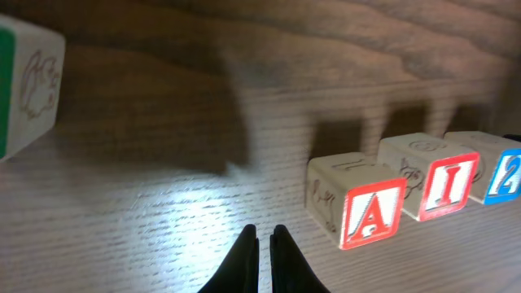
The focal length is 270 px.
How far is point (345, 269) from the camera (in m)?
0.16
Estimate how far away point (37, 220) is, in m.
0.09
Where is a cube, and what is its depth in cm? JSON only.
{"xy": [494, 190], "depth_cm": 13.2}
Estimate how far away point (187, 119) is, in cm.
9.8
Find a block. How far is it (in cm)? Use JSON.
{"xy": [355, 190], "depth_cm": 9.9}
